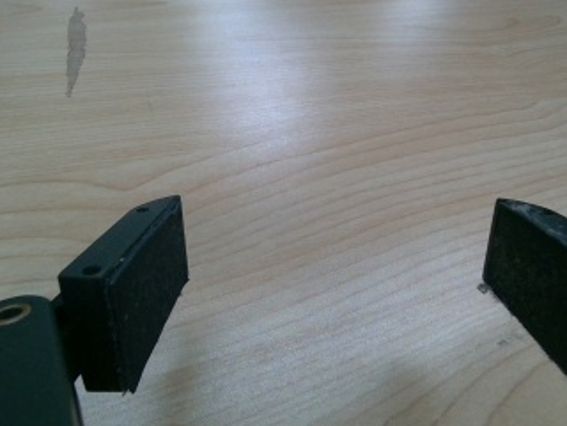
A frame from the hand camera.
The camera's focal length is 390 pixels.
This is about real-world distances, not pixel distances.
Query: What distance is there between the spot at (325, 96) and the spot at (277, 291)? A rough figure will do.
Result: Approximately 11 centimetres.
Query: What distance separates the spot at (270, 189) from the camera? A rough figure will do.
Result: Approximately 15 centimetres.
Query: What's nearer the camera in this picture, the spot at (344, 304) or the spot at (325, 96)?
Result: The spot at (344, 304).
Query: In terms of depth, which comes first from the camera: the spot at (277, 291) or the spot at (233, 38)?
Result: The spot at (277, 291).
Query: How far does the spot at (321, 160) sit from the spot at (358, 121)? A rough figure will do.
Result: Approximately 4 centimetres.
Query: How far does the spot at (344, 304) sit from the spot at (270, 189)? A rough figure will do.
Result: Approximately 6 centimetres.
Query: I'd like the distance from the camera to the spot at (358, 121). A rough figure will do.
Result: Approximately 19 centimetres.
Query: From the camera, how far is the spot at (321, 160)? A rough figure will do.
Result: Approximately 17 centimetres.
